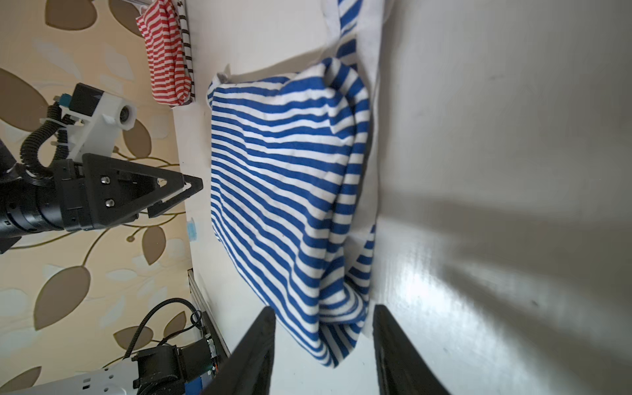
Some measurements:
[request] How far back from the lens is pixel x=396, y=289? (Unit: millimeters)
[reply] The camera is 120 millimeters from pixel x=396, y=289.
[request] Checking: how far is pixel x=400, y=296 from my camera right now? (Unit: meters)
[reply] It's roughly 0.119 meters from the lens.
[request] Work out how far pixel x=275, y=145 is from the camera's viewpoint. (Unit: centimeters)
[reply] About 15.0 centimeters from the camera.
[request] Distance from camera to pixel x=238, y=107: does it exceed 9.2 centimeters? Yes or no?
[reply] yes
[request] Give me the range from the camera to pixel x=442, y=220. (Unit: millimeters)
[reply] Approximately 97 millimeters.
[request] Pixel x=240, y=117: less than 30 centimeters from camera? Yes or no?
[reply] yes
